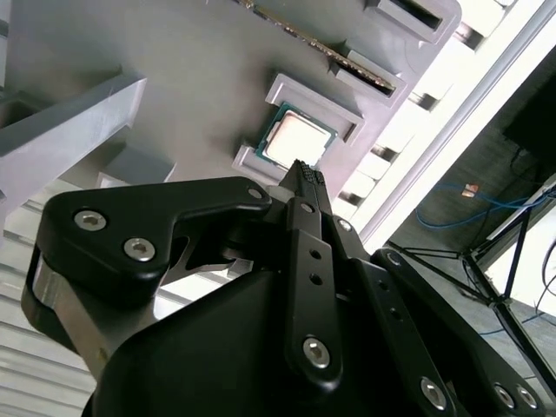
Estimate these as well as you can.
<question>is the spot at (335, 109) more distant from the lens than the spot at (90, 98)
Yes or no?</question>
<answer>Yes.</answer>
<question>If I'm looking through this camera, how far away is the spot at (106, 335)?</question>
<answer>6.6 centimetres.</answer>
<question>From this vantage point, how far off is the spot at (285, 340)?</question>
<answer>6.5 centimetres.</answer>
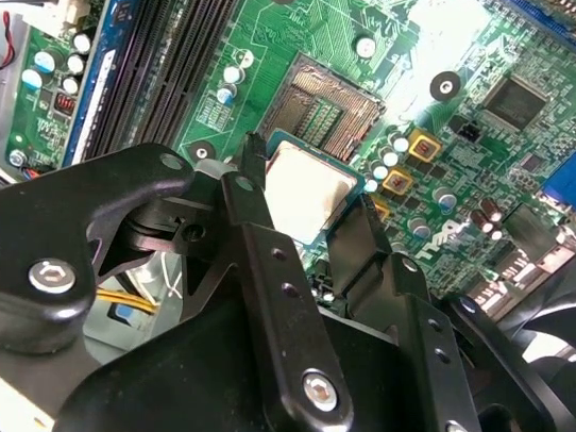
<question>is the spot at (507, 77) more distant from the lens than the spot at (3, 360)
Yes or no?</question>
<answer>Yes.</answer>
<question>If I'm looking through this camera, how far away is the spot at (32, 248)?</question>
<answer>6.6 centimetres.</answer>
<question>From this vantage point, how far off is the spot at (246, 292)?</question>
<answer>8.2 centimetres.</answer>
